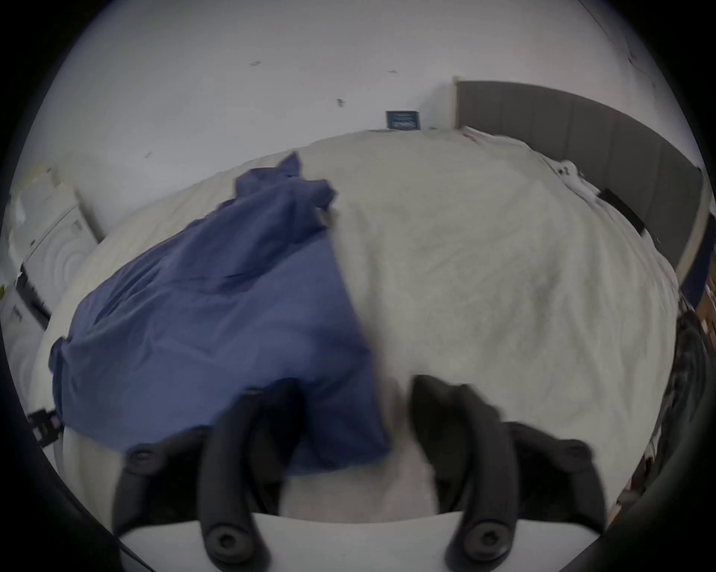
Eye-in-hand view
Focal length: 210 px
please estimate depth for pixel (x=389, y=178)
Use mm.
305 mm
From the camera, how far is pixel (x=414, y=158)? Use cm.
38.7 cm
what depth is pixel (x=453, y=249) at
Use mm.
181 mm
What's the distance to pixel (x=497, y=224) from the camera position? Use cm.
20.5 cm
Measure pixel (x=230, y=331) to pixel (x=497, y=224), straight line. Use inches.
11.1 in
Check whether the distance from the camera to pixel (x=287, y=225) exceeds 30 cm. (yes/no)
no
